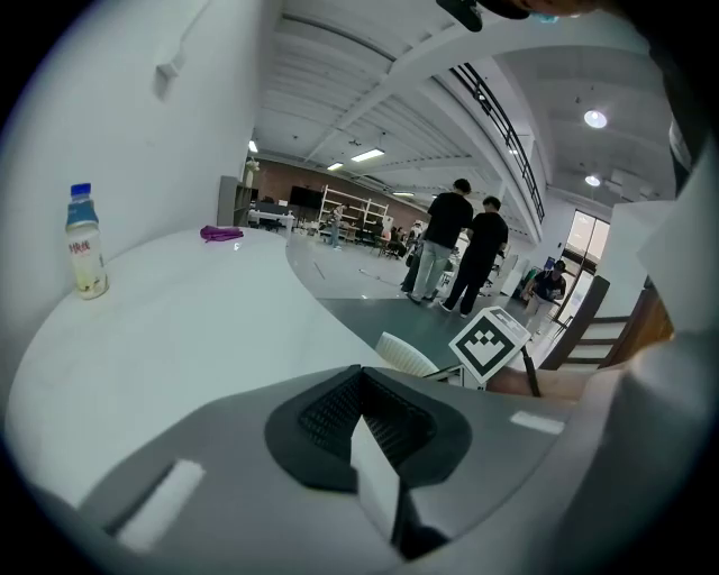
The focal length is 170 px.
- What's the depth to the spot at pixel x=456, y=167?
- 270.8 centimeters
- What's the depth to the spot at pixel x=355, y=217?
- 539.6 centimeters
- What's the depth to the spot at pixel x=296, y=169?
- 457.8 centimeters
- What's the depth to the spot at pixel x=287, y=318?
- 27.8 centimeters
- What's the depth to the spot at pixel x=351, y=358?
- 24.0 centimeters
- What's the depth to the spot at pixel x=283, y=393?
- 6.9 centimeters
